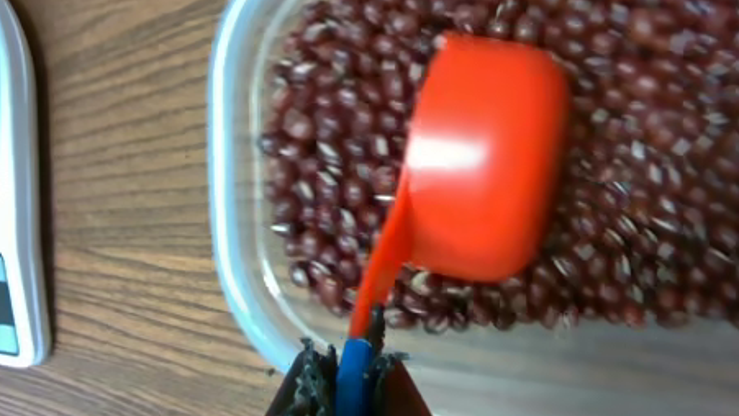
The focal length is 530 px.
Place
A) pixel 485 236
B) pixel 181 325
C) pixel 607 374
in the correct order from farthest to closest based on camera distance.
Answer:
1. pixel 181 325
2. pixel 607 374
3. pixel 485 236

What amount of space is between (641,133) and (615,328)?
64 millimetres

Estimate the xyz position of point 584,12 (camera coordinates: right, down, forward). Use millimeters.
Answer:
(57, -52, 139)

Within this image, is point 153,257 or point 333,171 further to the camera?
point 153,257

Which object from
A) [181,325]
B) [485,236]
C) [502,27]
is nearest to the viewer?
[485,236]

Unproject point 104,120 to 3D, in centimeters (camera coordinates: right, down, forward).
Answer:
(-13.4, -4.4, 26.4)

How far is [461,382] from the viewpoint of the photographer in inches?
7.41

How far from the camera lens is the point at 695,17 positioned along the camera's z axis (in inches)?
5.11

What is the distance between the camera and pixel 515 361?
0.180 metres

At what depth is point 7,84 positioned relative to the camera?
0.859 ft

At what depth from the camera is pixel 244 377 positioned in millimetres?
230

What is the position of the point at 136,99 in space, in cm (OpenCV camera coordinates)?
(-11.2, -5.3, 25.3)

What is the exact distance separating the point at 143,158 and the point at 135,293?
0.217 ft

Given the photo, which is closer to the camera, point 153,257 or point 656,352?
point 656,352

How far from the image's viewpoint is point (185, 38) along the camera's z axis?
23.8 centimetres

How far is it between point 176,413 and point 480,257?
18.9 centimetres

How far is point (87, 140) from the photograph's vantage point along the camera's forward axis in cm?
26.9

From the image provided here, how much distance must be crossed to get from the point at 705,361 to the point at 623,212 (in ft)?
0.184

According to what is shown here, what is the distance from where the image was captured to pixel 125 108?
25.6 cm

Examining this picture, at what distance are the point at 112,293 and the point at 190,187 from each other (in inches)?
2.95

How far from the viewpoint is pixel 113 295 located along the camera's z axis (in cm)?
26.5

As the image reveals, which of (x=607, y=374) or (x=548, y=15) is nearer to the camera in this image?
(x=548, y=15)

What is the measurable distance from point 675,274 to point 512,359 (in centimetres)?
6.4
